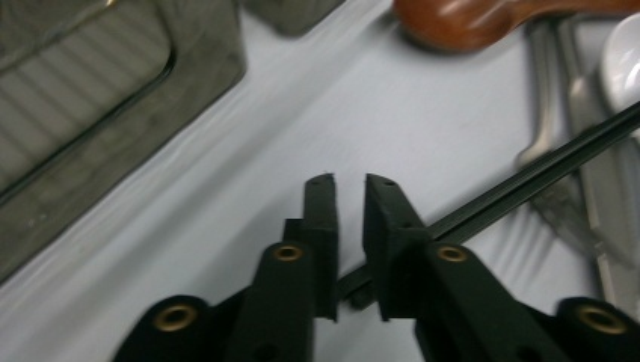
Q1. Camera distance of the chopsticks at pixel x=529, y=177?
[a] 5.4 in [b] 8.6 in
A1. a

Q2. How far away from the viewer does point x=353, y=217 sit?
[a] 5.1 in [b] 8.1 in [c] 20.0 in [d] 12.7 in
A2. a

Q3. Seen from the camera, which is farther off, point x=304, y=240 or point x=532, y=269?
[a] point x=304, y=240 [b] point x=532, y=269
A3. b

Q4. Depth to point x=433, y=296, please.
[a] 4.9 in [b] 1.3 in [c] 0.7 in [d] 2.5 in
A4. d

Q5. Guess how far point x=384, y=343 is from the lens.
[a] 2.2 in [b] 4.5 in
A5. b

Q6. I want to know how far the chopsticks at pixel x=529, y=177 is from point x=532, y=269.
[a] 1.5 in [b] 0.7 in [c] 3.2 in [d] 0.3 in
A6. a

